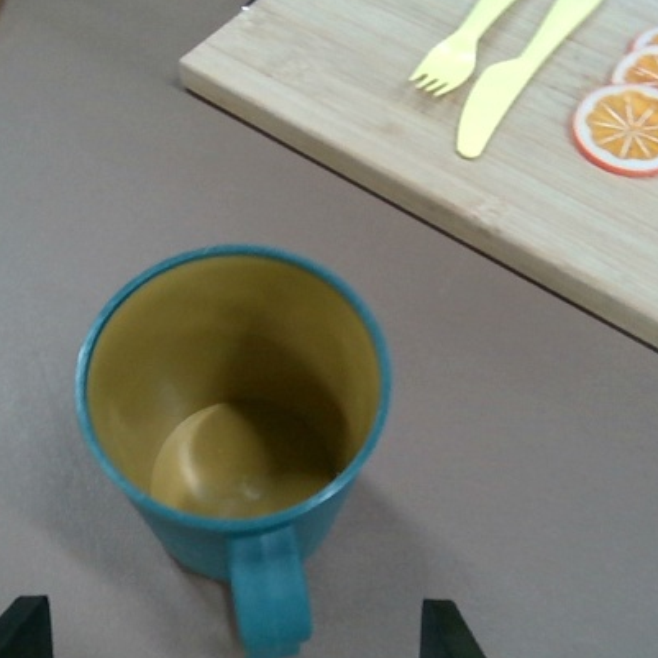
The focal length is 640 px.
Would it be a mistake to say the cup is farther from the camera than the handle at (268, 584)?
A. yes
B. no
B.
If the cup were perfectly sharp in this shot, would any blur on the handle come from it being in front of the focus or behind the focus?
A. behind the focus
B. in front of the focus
B.
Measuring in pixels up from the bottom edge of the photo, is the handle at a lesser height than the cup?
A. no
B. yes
B.
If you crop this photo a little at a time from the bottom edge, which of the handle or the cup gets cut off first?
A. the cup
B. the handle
B.
